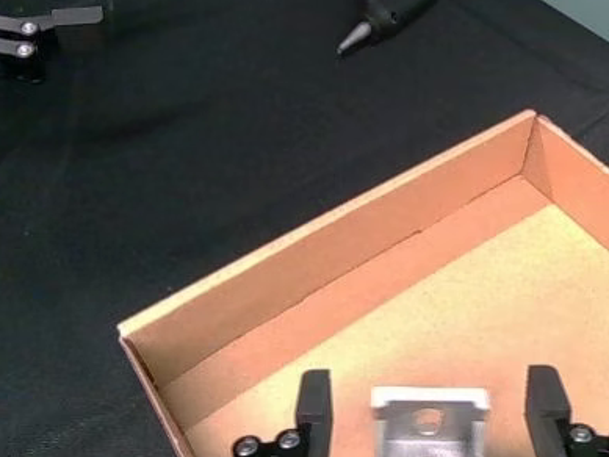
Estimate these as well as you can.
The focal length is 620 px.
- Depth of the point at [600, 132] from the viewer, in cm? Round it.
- 32 centimeters
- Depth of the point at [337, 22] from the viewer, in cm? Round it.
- 40 centimeters
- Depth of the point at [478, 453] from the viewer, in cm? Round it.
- 20 centimeters
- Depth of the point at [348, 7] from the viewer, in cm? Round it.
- 41 centimeters
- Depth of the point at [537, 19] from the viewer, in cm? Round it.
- 39 centimeters
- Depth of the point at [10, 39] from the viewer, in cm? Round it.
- 24 centimeters
